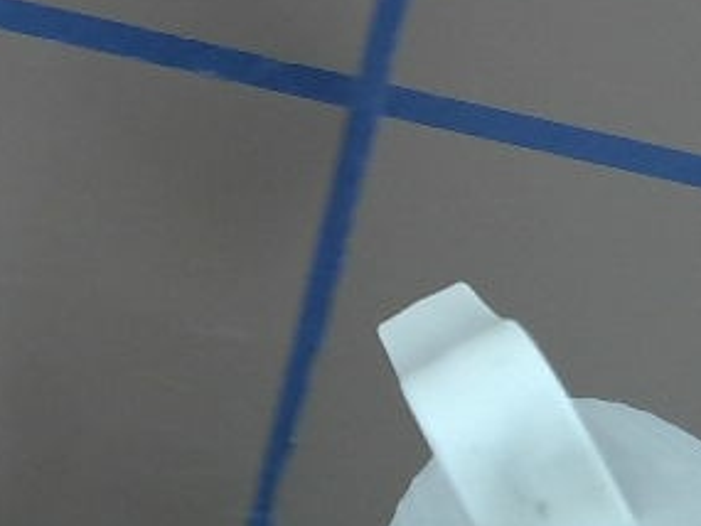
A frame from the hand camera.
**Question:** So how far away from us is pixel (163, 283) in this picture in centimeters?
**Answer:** ~35.5 cm

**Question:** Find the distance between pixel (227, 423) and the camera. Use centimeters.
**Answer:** ~36.4 cm

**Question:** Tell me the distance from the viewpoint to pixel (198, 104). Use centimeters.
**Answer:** ~34.8 cm

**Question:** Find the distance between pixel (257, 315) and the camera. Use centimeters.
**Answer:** ~35.9 cm

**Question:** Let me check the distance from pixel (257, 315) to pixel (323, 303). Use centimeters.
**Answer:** ~2.1 cm

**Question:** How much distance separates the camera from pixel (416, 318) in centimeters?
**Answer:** ~19.6 cm

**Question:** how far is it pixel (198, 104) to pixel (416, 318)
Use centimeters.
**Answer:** ~17.2 cm

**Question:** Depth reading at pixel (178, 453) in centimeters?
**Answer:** ~36.4 cm

